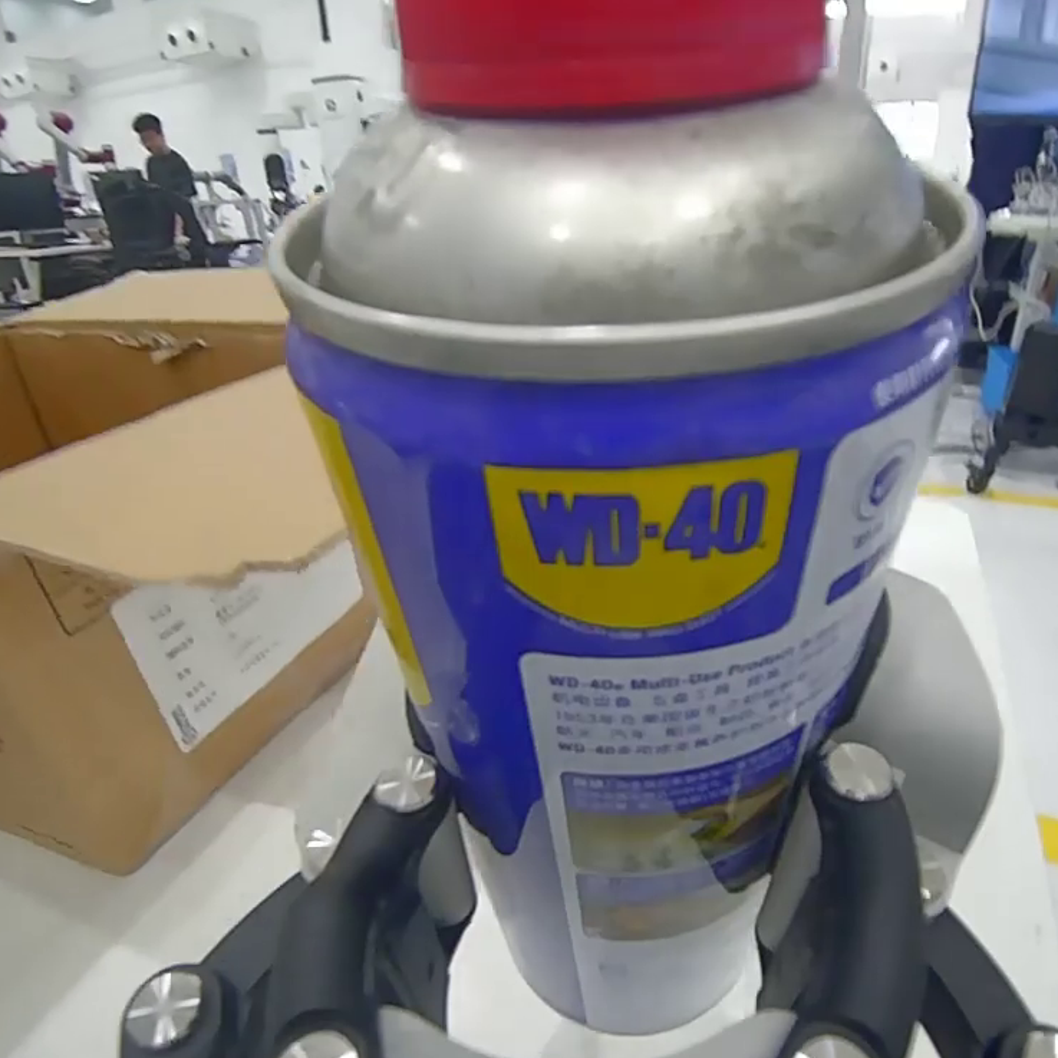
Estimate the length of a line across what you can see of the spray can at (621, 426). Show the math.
Real span ~ 5.7 cm
Edge pixels: (293, 325), (903, 514)
Apparent span = sqrt((903 - 293)**2 + (514 - 325)**2) = 639 px
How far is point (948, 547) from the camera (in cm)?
48.4
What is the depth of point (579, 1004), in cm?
11.9
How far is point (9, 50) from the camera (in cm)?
488.9
